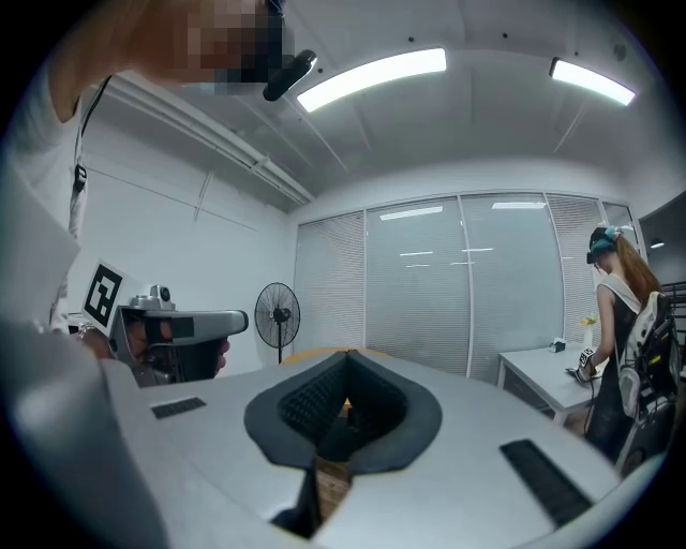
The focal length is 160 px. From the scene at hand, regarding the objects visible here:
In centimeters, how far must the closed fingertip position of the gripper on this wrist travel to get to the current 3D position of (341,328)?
184.4

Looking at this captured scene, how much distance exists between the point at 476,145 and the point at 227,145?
9.289 feet

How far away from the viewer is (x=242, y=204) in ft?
5.847

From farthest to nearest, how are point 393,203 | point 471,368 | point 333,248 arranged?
point 333,248
point 393,203
point 471,368

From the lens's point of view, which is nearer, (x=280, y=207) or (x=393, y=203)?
(x=393, y=203)

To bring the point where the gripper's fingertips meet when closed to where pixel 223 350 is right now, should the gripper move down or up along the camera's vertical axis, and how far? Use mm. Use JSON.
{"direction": "down", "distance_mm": 36}

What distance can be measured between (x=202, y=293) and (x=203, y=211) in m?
0.865

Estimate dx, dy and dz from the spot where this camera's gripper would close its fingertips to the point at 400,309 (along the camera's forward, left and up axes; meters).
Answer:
(1.489, -0.561, -0.319)

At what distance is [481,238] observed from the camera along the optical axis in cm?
130.9

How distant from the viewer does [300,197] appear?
7.250 ft

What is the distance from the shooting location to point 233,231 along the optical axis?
166.1 centimetres

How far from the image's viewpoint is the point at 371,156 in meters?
1.982

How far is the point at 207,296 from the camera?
1358 mm

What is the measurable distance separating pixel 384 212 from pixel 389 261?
0.583 m

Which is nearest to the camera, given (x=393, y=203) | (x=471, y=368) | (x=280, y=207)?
(x=471, y=368)

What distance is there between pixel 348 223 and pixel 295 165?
1.510 m

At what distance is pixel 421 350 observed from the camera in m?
1.441

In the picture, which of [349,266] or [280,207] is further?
[280,207]

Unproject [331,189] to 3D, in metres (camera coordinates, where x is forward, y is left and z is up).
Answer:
(2.189, 0.209, 1.213)

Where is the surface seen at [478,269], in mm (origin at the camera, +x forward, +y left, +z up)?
(1298, -1263, 32)

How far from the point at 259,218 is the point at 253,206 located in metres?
0.183

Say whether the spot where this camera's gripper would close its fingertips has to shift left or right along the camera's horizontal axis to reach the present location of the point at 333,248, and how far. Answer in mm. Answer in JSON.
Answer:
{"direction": "left", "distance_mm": 150}

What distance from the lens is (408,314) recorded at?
61.05 inches

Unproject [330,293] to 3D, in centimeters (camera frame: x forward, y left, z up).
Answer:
(197.2, 19.1, -24.9)

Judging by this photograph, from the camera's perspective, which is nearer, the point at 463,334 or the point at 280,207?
the point at 463,334

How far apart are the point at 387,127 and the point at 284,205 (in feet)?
6.422

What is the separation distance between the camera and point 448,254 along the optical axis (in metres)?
1.447
